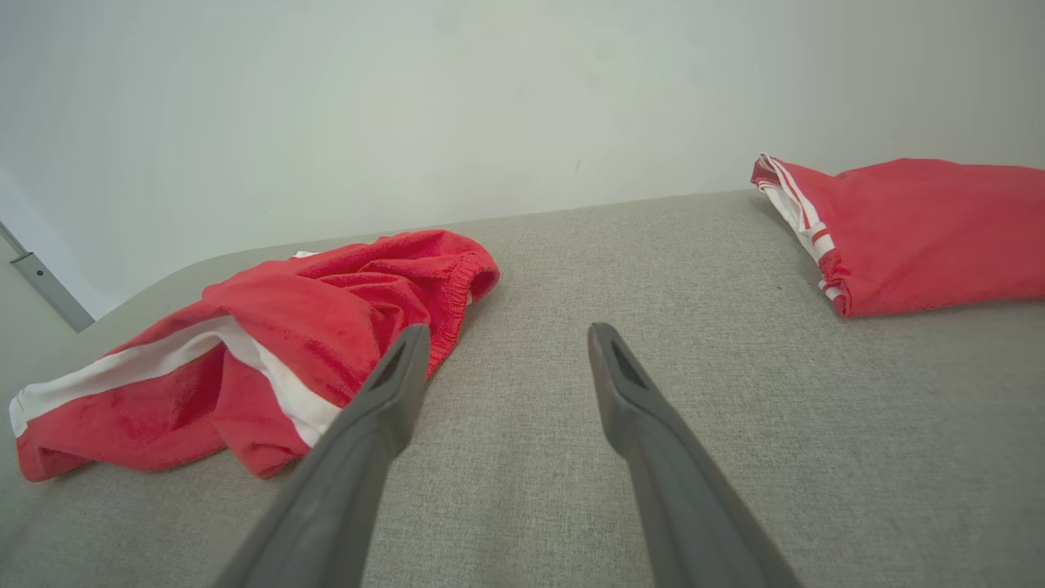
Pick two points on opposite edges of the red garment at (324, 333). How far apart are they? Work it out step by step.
Actual size ≈ 25.2 cm
Opposite edges: (96, 460), (481, 246)
Size in pixels = √((481 − 96)² + (460 − 246)²) = 440 px
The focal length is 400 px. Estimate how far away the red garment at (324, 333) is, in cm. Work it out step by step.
Distance from the camera = focal length × actual size / size in pixels = 400 × 25.2 / 440 = 22.9 cm
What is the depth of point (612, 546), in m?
0.148
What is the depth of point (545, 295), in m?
0.276
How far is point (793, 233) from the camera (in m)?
0.292
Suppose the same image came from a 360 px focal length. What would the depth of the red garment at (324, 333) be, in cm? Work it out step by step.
Distance from the camera = focal length × actual size / size in pixels = 360 × 25.2 / 440 = 20.6 cm
